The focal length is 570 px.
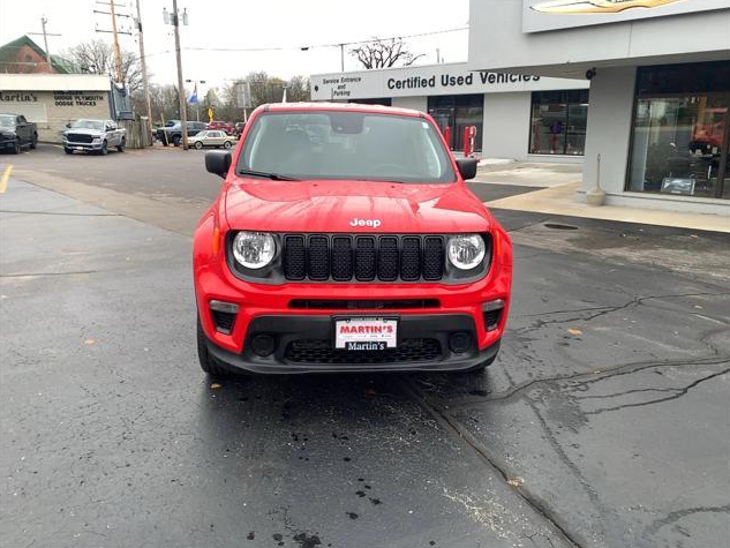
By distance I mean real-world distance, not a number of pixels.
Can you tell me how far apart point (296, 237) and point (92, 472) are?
1614 millimetres

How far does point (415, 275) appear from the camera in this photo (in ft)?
10.6

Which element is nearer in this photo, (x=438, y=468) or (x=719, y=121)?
(x=438, y=468)

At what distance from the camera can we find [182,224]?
10.6 m

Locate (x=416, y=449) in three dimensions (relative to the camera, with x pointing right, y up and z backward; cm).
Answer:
(29, -99, -323)

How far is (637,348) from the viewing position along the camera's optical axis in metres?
4.81

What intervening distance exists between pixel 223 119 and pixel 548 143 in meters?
61.5

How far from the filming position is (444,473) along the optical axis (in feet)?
9.88

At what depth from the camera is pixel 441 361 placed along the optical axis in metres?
3.26

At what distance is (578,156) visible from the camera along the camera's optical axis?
25158mm

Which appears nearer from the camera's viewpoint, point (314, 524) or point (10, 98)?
point (314, 524)

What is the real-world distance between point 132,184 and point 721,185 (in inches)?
625

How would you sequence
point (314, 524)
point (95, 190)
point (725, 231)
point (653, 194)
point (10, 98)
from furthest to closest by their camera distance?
1. point (10, 98)
2. point (95, 190)
3. point (653, 194)
4. point (725, 231)
5. point (314, 524)

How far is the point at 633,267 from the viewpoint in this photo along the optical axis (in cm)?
777

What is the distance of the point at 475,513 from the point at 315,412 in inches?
49.7

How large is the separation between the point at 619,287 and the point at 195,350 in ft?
16.0

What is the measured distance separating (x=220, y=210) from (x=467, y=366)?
1.74 m

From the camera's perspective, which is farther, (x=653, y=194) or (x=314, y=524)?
(x=653, y=194)

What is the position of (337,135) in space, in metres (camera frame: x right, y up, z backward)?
(-0.22, 1.10, -4.52)

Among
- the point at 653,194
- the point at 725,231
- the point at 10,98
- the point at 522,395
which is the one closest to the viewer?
the point at 522,395

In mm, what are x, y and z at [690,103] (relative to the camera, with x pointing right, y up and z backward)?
(6985, 3667, -12263)

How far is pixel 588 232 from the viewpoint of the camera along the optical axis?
10.2 m

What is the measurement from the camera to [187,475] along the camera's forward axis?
2945 millimetres
